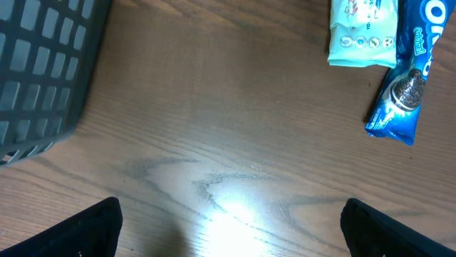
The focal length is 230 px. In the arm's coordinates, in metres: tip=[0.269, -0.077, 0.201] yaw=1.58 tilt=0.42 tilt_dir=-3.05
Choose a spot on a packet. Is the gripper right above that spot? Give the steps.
Packet: at (363, 27)
Spot straight below the gripper: (234, 148)
Gap right in the image ≈ 0.145 m
Gap up in the image ≈ 0.143 m
Image right, in the arm's axes = (cos(yaw), sin(yaw)) = (cos(1.58), sin(1.58)) = (-0.009, 1.000)
Image up, in the arm's axes = (-sin(yaw), cos(yaw)) = (-1.000, -0.009)
Move = gap right × image right + gap up × image up = 0.145 × (-0.009, 1.000) + 0.143 × (-1.000, -0.009) = (-0.144, 0.144) m
Target = tip + move = (0.269, -0.077) + (-0.144, 0.144) = (0.125, 0.067) m
Distance to move = √((-0.144)² + 0.144²) = 0.204 m
Lined up (within 0.02 m)? 0.204 ≥ 0.02, so no
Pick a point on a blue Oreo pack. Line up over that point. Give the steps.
Blue Oreo pack: at (425, 13)
Spot straight below the gripper: (234, 148)
Gap right in the image ≈ 0.202 m
Gap up in the image ≈ 0.151 m
Image right, in the arm's axes = (cos(yaw), sin(yaw)) = (cos(1.58), sin(1.58)) = (-0.009, 1.000)
Image up, in the arm's axes = (-sin(yaw), cos(yaw)) = (-1.000, -0.009)
Move = gap right × image right + gap up × image up = 0.202 × (-0.009, 1.000) + 0.151 × (-1.000, -0.009) = (-0.153, 0.201) m
Target = tip + move = (0.269, -0.077) + (-0.153, 0.201) = (0.116, 0.124) m
Distance to move = √((-0.153)² + 0.201²) = 0.253 m
Lined up before moving (within 0.02 m)? 0.253 ≥ 0.02, so no
